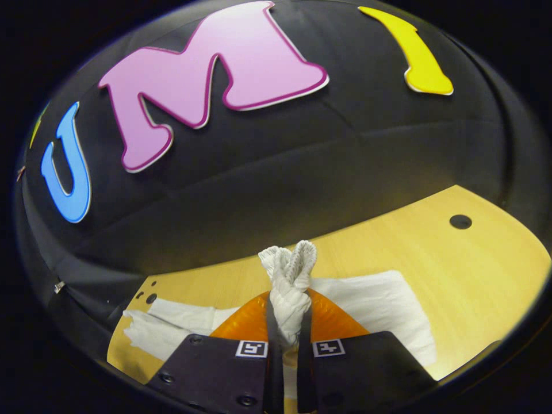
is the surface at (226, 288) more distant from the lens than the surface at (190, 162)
Yes.

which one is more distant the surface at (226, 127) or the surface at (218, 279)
The farther one is the surface at (218, 279).

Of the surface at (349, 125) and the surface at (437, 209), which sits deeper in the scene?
Probably the surface at (437, 209).

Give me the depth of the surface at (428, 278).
Depth: 19.5 cm.

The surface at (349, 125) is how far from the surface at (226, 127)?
It comes to 19.0 cm.

